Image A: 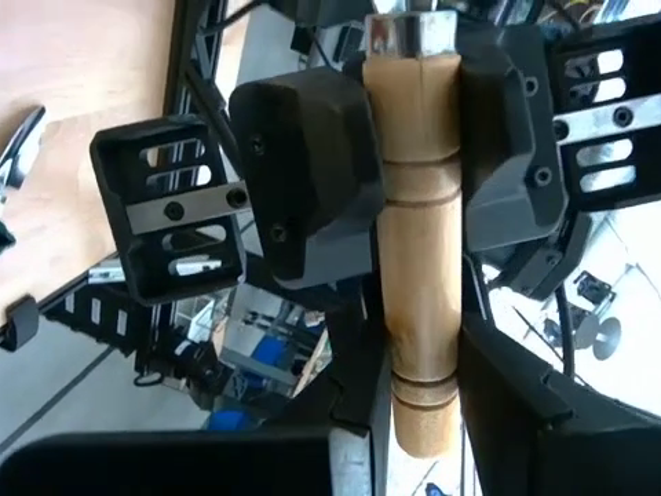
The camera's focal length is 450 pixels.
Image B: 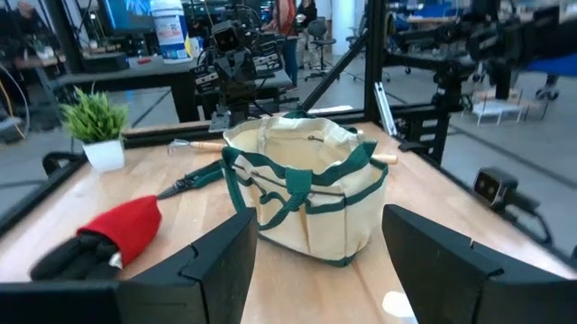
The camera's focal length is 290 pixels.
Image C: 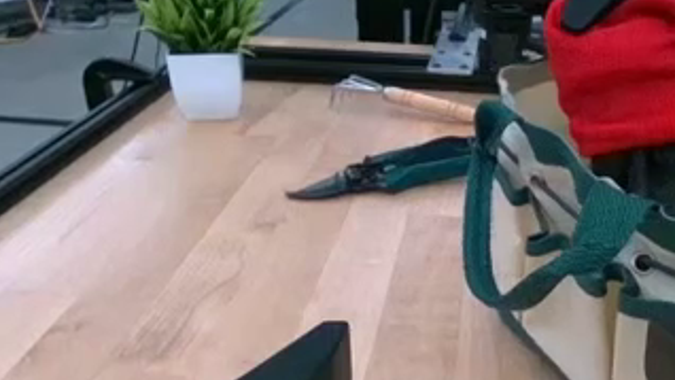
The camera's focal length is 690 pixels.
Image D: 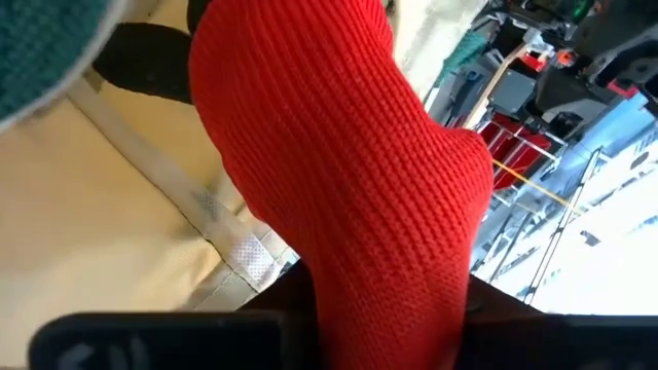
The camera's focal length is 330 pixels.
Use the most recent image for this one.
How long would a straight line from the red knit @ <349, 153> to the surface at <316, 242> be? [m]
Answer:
0.019
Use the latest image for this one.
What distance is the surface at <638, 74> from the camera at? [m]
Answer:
0.280
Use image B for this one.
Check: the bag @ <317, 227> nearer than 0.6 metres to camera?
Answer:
Yes.
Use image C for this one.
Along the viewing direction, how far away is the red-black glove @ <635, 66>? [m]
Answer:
0.278
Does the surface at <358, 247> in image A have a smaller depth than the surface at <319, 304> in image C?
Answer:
Yes.
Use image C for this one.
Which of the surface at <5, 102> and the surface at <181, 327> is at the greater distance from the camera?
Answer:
surface at <5, 102>
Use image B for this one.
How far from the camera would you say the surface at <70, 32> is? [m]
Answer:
0.964
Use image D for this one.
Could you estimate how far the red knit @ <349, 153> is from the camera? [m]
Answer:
0.062
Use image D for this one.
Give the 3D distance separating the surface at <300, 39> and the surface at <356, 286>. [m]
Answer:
0.047
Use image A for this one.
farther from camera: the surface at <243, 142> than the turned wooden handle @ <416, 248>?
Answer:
Yes.
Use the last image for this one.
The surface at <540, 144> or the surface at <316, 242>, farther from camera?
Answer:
surface at <540, 144>
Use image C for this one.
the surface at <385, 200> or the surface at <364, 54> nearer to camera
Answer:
surface at <385, 200>
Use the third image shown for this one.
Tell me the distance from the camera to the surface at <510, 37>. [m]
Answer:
0.745
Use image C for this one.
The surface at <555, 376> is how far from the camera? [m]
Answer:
0.352
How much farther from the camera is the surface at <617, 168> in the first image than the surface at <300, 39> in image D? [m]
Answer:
0.079
